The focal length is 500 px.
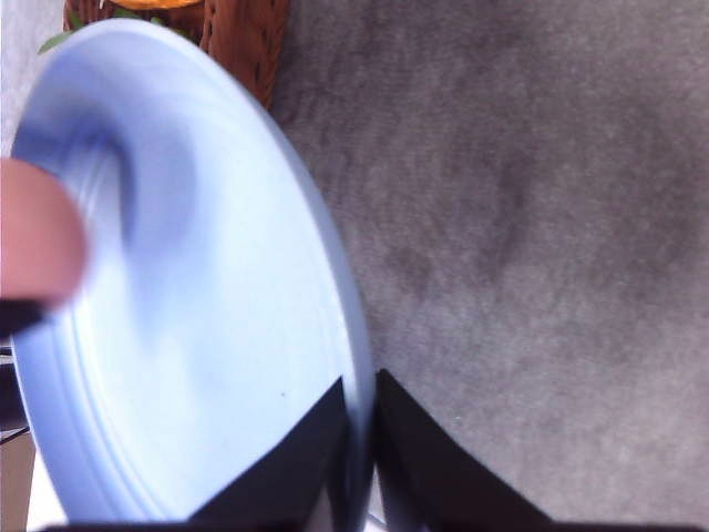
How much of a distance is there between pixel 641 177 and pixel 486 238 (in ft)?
0.20

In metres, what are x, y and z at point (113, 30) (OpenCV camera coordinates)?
(-0.067, -0.063, 0.135)

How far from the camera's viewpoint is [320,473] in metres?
0.07

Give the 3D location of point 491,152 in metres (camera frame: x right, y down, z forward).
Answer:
(0.053, -0.047, 0.211)

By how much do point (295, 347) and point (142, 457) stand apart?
103 mm

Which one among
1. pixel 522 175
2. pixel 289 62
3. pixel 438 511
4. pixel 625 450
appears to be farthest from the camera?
pixel 289 62

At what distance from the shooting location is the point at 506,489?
7.3 centimetres

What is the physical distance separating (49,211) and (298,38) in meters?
0.17

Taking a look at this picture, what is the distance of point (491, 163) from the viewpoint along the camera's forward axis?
21.0cm

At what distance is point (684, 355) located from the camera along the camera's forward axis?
166 mm

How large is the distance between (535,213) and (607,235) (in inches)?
1.10

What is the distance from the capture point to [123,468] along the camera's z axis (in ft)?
0.66

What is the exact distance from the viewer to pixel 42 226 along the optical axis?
7.54 inches

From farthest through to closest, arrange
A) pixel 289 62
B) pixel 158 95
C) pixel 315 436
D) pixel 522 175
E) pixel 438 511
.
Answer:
pixel 289 62 → pixel 522 175 → pixel 158 95 → pixel 315 436 → pixel 438 511

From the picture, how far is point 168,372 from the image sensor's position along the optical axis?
0.19 meters

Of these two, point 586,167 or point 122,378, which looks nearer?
point 586,167

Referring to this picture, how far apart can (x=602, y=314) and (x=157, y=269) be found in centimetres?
16.5

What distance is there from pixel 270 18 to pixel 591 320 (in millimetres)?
228

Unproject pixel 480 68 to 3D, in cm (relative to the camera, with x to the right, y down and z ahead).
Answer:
(5.0, -8.4, 21.5)

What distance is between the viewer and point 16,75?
0.56 m

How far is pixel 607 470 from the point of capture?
0.592 ft

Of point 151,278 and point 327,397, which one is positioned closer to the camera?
point 327,397

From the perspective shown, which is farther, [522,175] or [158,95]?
[522,175]
